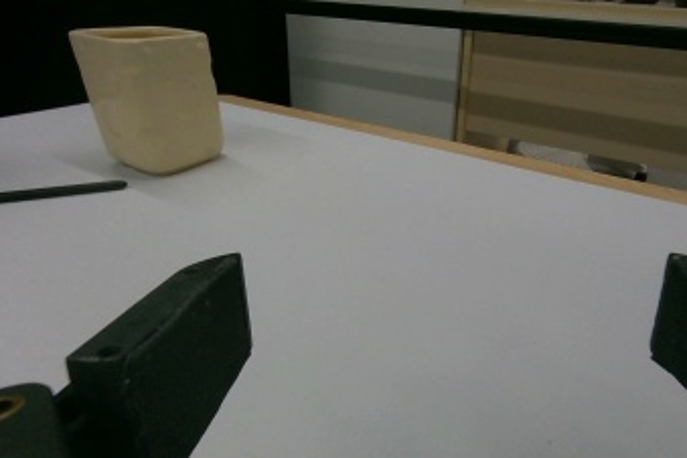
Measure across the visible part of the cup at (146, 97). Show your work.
Actual span ≈ 10.1 cm
Edges: (92, 108), (215, 85)
Span in the image = sqrt((215 - 92)^2 + (108 - 85)^2) = 125 px
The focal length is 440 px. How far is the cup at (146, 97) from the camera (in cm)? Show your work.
Distance = focal length * actual span / span in the image = 440 * 10.1 / 125 = 35.6 cm
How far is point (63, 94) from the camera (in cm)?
93.1
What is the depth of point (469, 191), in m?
0.379
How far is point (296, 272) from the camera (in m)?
0.263
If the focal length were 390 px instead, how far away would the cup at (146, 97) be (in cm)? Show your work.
Distance = focal length * actual span / span in the image = 390 * 10.1 / 125 = 31.5 cm
